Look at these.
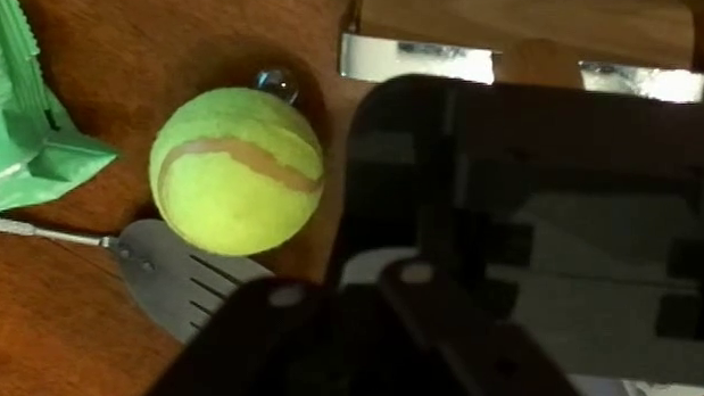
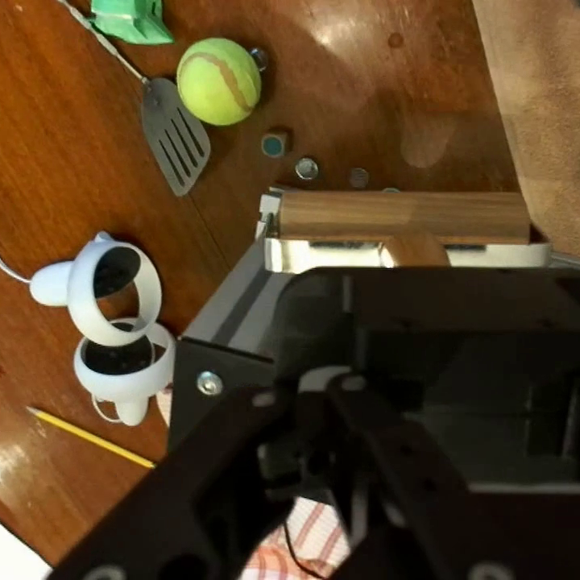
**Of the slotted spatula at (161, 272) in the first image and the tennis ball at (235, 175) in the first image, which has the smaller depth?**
Should be the tennis ball.

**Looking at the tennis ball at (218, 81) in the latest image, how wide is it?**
Somewhere near 6cm.

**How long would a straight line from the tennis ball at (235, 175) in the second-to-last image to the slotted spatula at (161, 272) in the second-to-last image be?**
I get 9cm.

